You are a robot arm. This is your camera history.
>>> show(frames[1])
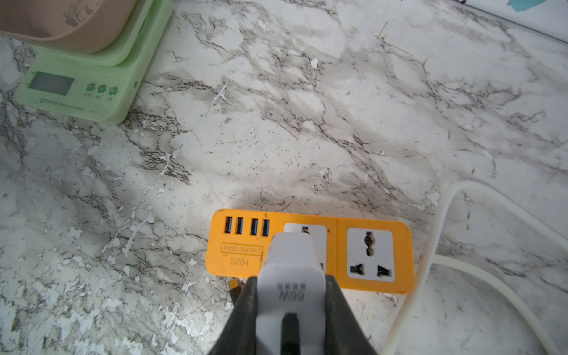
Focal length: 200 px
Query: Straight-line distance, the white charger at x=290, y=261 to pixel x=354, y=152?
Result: 14.3 cm.
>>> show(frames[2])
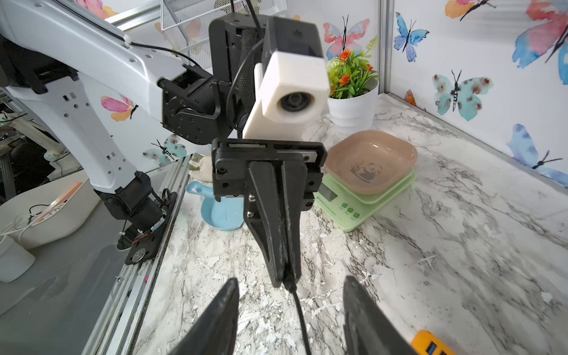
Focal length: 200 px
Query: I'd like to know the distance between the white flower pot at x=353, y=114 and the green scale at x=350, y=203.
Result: 22.0 cm.
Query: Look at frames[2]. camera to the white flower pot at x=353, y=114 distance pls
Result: 47.8 cm.
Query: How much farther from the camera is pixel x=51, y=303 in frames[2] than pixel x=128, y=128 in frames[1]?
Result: 19.9 cm.
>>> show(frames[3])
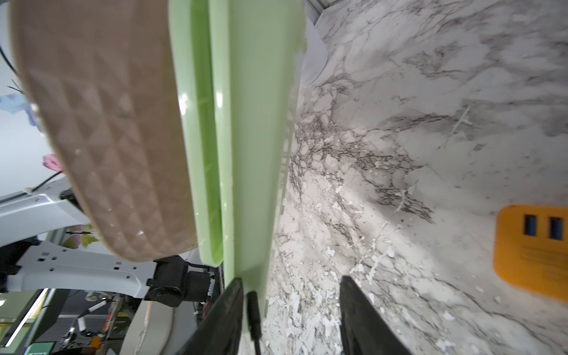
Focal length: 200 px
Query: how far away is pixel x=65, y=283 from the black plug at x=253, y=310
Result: 46.2 cm.
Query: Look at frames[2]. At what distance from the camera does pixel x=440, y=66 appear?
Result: 48.0 cm.
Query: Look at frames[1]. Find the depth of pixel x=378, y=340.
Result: 16.1 cm.
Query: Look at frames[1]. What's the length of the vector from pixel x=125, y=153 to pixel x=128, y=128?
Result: 2.8 cm.
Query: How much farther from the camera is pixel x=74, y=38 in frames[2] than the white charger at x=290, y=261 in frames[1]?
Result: 10.8 cm.
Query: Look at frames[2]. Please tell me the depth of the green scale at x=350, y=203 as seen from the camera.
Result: 36.6 cm.
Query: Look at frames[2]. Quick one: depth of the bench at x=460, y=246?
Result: 28.6 cm.
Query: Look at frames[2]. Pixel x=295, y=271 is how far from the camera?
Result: 11.8 cm.
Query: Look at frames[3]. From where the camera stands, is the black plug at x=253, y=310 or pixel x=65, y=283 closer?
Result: The black plug at x=253, y=310.
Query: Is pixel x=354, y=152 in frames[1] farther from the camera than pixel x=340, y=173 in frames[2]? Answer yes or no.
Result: No.
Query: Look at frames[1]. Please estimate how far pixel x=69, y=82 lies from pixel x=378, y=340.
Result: 39.0 cm.
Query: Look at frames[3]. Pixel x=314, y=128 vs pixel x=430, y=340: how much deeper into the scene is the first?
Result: 23.5 cm.
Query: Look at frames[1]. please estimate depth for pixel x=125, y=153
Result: 21.9 cm.
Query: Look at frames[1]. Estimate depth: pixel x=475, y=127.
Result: 19.6 cm.
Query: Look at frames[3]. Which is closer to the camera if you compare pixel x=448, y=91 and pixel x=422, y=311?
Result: Pixel x=422, y=311.
